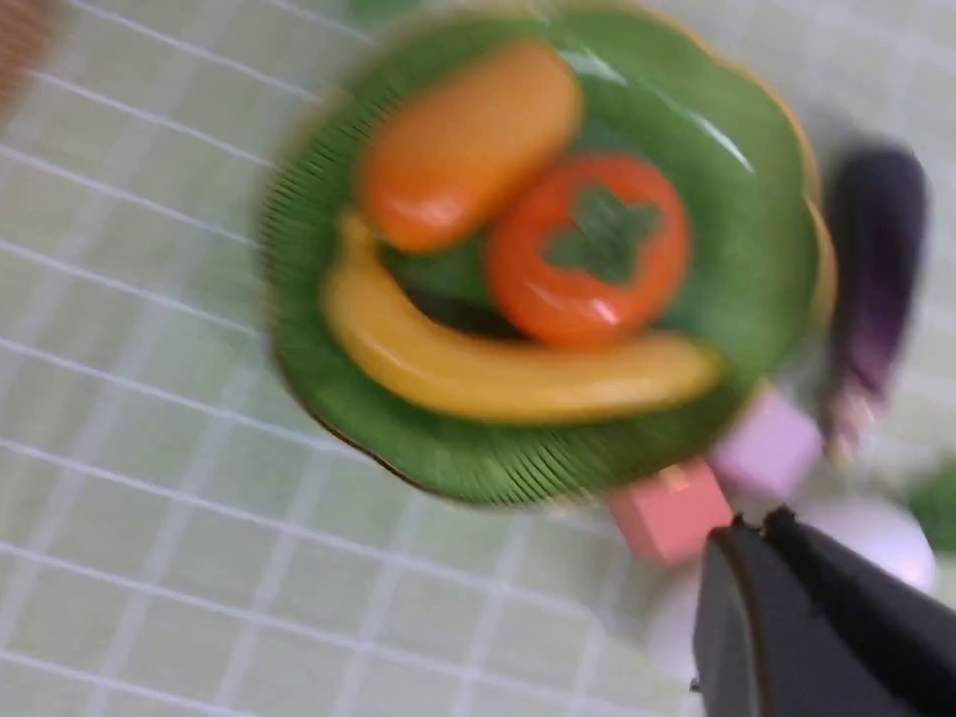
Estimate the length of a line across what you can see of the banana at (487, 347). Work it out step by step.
Physical size ≈ 13.2 cm
Endpoints: (324, 285), (652, 410)
Apparent size = √((652 − 324)² + (410 − 285)²) = 351 px
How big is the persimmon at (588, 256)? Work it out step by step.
Physical size ≈ 7.9 cm
Endpoints: (515, 326), (669, 181)
Apparent size = √((669 − 515)² + (326 − 181)²) = 212 px
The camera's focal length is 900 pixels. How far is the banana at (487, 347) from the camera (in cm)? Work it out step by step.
Depth = focal length × physical size ÷ apparent size = 900 × 13.2 ÷ 351 = 33.8 cm
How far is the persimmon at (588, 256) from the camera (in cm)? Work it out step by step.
Depth = focal length × physical size ÷ apparent size = 900 × 7.9 ÷ 212 = 33.5 cm
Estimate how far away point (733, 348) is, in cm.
34.1
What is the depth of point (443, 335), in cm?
33.7
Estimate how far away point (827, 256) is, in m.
0.352
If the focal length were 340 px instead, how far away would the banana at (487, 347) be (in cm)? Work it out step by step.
Depth = focal length × physical size ÷ apparent size = 340 × 13.2 ÷ 351 = 12.8 cm
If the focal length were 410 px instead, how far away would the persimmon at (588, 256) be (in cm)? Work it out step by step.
Depth = focal length × physical size ÷ apparent size = 410 × 7.9 ÷ 212 = 15.3 cm
